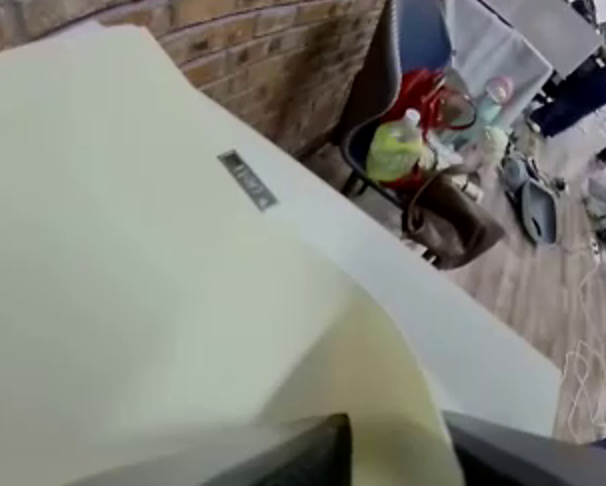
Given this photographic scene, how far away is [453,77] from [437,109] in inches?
32.85

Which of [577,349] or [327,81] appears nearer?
[327,81]

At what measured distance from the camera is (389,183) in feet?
2.386

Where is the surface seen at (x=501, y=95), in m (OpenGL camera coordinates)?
(0.501, 0.409, -0.646)

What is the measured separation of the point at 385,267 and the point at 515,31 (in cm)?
146.9

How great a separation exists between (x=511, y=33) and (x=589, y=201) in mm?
1962

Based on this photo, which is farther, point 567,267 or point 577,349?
point 567,267

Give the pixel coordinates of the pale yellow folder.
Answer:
(85, 283)

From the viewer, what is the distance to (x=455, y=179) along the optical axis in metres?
0.787

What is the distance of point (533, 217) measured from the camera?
1.494m

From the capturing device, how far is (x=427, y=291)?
0.207 m

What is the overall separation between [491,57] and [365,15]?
0.777m

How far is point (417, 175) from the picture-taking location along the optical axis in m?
0.702

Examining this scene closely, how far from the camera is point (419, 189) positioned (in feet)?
2.238

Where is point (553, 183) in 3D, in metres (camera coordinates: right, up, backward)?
(1.970, 0.537, -1.879)

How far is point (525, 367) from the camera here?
19.5cm

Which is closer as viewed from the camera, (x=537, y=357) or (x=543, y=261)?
(x=537, y=357)

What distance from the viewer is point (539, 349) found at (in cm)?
113.7
